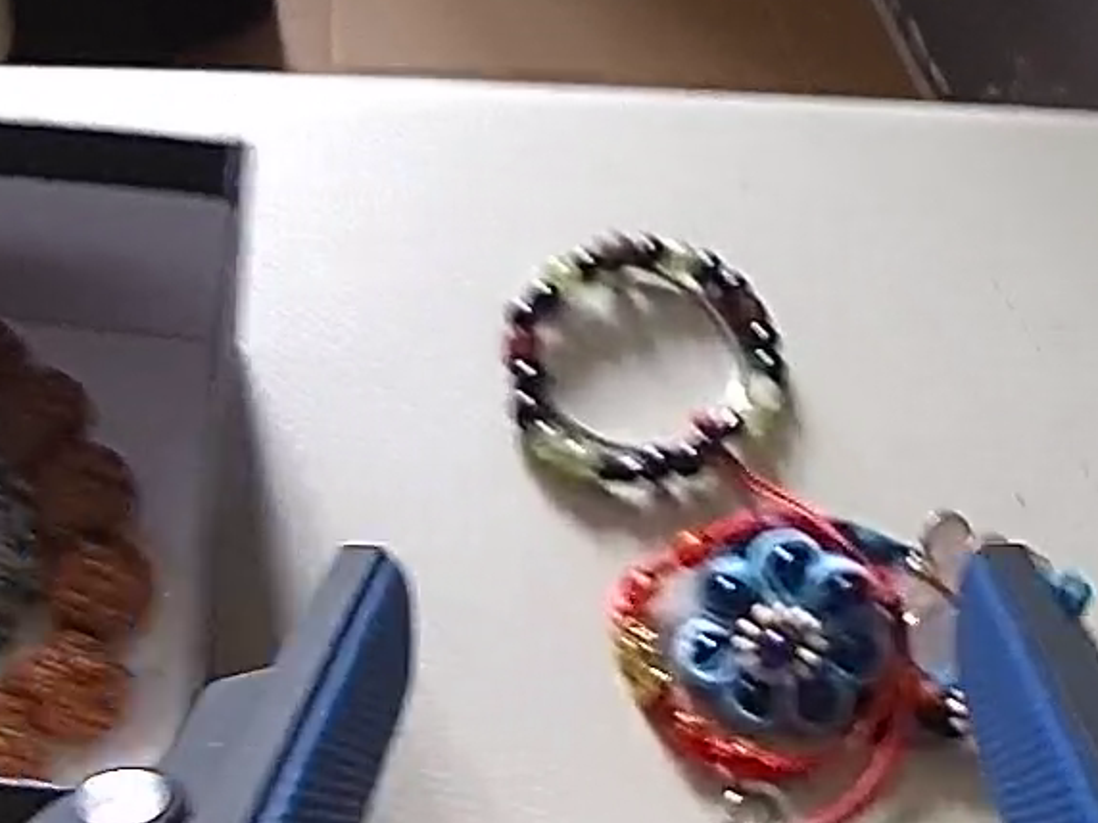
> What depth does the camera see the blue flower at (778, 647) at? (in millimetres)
About 206 millimetres.
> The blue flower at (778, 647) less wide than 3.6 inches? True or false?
True
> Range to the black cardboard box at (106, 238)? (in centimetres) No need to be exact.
The camera is 20 centimetres from the black cardboard box at (106, 238).
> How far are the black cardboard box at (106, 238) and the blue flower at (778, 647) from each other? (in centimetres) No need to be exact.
About 14 centimetres apart.
